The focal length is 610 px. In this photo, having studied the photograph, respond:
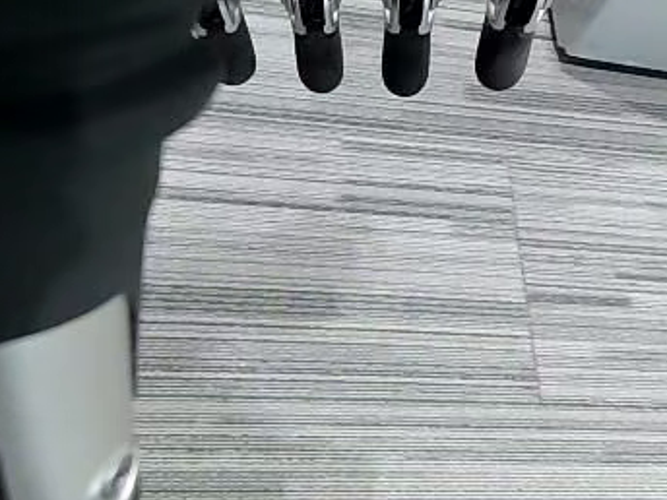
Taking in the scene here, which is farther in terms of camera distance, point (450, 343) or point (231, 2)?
point (450, 343)

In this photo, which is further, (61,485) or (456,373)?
(456,373)

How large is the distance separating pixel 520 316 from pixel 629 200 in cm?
22.5

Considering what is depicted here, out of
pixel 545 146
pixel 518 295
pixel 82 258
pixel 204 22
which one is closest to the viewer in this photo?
pixel 82 258

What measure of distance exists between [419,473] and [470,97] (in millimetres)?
456

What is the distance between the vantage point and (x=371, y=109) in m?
0.745

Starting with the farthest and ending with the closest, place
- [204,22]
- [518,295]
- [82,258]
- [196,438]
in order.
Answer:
[518,295] > [196,438] > [204,22] > [82,258]

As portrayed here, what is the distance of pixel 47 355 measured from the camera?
63mm

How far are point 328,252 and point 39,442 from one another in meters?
0.594

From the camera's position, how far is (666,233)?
72.7 cm

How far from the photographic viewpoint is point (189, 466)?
565 millimetres

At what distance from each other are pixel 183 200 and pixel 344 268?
0.622ft

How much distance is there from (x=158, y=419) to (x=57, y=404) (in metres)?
0.546

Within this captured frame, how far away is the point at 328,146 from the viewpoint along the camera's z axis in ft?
2.349

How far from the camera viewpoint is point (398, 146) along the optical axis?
2.386 ft

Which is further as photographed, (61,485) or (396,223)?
(396,223)

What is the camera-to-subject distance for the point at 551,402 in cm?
62.6

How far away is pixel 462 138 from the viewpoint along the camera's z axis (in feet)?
2.435

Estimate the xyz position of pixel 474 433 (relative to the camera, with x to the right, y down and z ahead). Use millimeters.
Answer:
(137, 177, 603)

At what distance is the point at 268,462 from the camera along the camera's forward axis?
0.573 metres

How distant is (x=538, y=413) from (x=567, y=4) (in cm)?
53.2

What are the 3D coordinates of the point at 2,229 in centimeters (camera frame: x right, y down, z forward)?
(-2.8, -0.2, 5.4)

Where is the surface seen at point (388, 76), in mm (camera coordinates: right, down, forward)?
(18, -56, 191)
